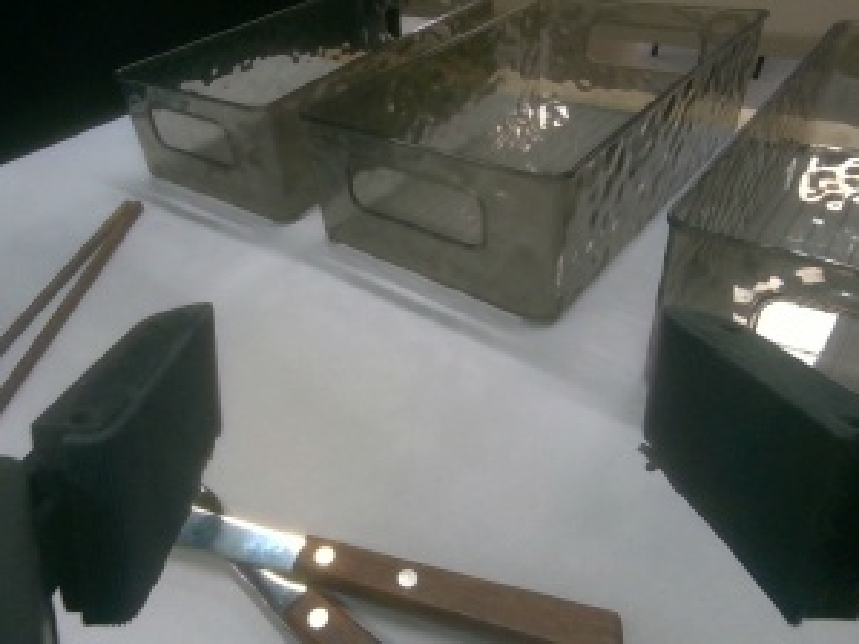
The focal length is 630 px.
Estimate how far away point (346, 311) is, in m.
0.315
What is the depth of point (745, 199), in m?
0.297
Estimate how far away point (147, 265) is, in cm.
37.1
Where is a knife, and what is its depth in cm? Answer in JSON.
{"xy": [527, 616], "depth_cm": 17.9}
